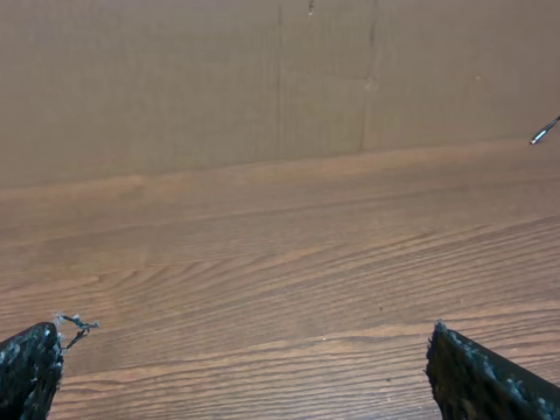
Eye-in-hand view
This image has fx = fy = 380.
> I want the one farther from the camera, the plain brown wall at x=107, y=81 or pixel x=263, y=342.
plain brown wall at x=107, y=81
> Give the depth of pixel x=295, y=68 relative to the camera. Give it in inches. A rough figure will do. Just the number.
23
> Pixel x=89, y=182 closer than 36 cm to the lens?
no
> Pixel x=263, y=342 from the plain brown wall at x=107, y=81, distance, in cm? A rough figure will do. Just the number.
43
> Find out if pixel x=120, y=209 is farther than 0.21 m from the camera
yes
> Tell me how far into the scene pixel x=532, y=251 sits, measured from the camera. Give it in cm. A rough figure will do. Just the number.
42
